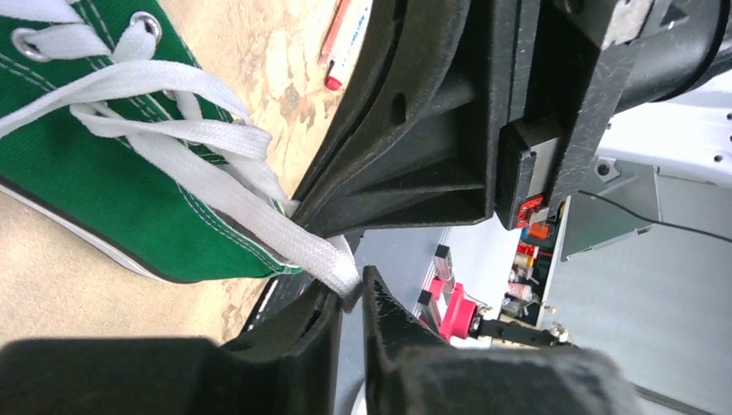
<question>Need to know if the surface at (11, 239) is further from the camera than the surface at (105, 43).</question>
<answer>yes</answer>
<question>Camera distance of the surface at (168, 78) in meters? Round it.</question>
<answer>approx. 0.11 m</answer>
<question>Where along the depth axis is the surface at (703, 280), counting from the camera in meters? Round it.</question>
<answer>approx. 2.58 m</answer>
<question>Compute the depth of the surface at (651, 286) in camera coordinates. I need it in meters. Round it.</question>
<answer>approx. 2.63 m</answer>
